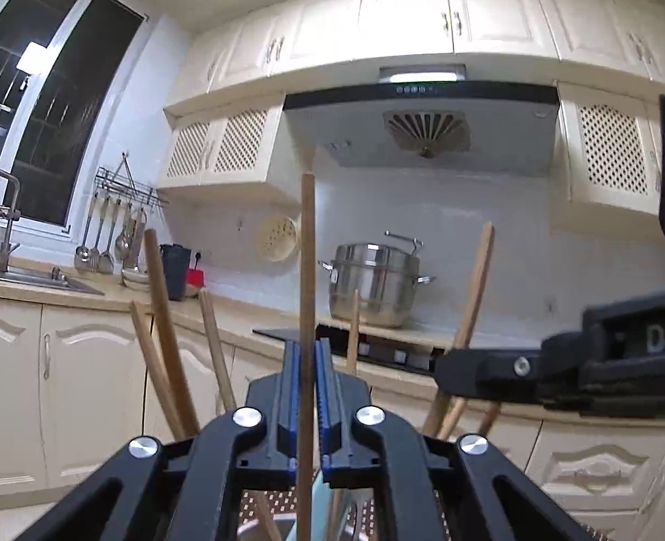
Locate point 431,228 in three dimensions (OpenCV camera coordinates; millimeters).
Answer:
(361, -153, 1180)

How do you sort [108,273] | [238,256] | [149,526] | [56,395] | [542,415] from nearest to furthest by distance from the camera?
[149,526], [542,415], [56,395], [108,273], [238,256]

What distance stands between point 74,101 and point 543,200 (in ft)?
6.486

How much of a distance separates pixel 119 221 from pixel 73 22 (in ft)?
3.547

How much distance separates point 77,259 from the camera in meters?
1.116

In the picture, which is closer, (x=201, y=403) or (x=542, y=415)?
(x=542, y=415)

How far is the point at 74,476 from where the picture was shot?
708mm

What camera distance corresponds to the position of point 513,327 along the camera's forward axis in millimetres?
1006

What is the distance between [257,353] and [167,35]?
1720 mm

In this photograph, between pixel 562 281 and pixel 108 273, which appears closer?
pixel 562 281

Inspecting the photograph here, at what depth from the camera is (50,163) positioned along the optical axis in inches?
39.68

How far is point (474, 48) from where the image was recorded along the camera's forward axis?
2.579ft

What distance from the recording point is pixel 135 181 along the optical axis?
1.362m

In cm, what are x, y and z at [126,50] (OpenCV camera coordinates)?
(-100.2, -111.0, 117.4)

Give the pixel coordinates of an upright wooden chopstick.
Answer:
(307, 257)

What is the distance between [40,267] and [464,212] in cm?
165.0

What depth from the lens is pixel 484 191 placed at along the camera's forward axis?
3.634 feet

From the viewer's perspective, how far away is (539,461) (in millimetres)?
496
